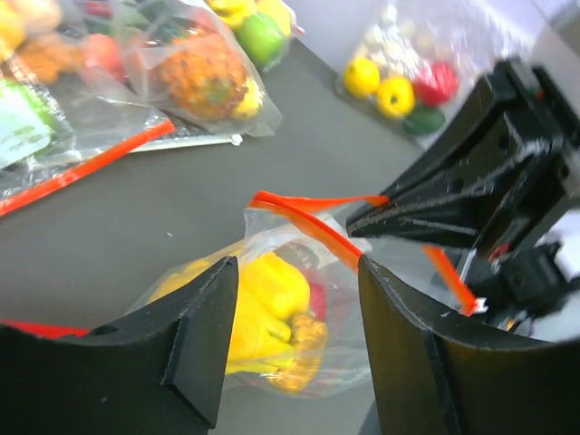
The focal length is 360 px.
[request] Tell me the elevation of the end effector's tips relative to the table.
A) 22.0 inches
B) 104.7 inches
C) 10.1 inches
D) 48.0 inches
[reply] C
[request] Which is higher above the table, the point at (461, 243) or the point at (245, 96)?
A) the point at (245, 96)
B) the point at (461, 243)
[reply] B
